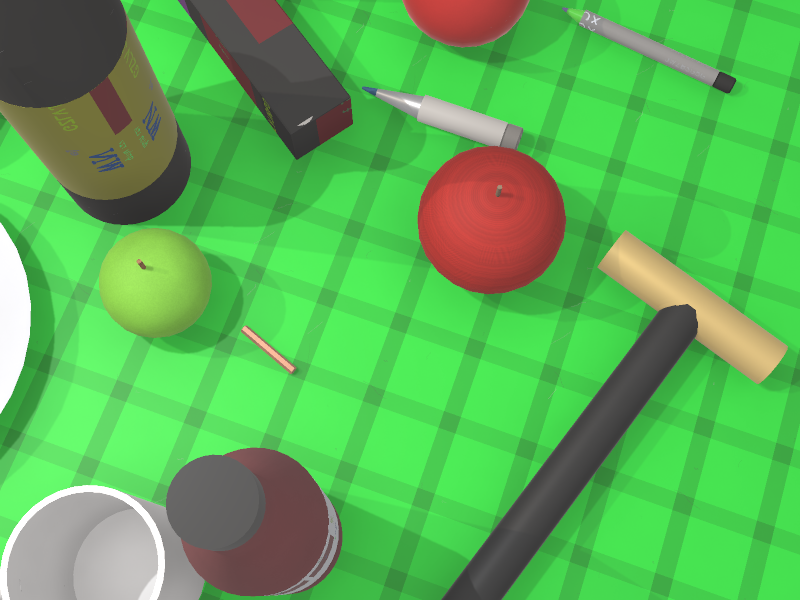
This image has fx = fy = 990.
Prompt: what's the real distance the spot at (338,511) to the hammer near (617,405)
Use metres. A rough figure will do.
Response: Around 0.16 m.

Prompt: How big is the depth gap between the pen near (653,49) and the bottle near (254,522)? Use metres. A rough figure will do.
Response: Around 0.30 m.

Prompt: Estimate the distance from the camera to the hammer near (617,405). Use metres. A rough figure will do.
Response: Around 0.54 m.

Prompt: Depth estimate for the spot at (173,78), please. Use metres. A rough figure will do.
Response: Around 0.62 m.

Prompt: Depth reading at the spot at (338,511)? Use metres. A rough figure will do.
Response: Around 0.55 m.

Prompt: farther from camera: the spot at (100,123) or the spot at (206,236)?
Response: The spot at (206,236).

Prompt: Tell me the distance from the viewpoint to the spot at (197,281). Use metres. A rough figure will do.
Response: Around 0.54 m.

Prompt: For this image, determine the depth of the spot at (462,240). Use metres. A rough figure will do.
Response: Around 0.52 m.

